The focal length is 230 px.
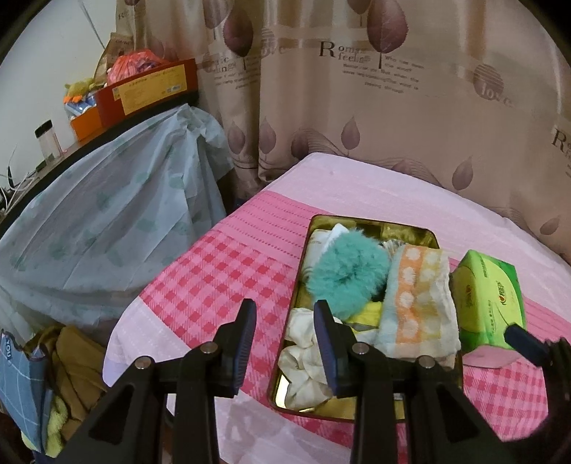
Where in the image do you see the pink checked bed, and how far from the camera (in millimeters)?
(222, 263), 304 millimeters

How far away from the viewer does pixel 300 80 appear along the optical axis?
0.44 meters

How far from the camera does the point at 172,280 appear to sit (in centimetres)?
28.0

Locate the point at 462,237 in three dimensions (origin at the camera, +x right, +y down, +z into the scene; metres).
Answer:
(0.320, 0.005, 0.311)

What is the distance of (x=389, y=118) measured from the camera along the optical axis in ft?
1.32

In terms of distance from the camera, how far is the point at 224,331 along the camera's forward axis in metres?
0.09

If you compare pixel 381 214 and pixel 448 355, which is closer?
pixel 448 355

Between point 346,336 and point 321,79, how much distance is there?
533 mm

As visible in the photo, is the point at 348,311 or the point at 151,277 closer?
the point at 348,311

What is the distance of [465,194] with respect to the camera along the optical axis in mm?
396

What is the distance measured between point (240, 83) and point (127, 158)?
38.5 cm

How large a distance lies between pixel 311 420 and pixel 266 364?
7.7cm

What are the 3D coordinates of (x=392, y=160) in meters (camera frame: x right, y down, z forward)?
(0.255, -0.173, 0.470)

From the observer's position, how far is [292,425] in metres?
0.15

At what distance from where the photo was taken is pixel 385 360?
0.214 ft

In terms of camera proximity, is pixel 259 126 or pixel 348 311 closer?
pixel 348 311

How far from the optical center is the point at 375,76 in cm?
34.7

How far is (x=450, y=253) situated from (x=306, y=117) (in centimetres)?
45.4
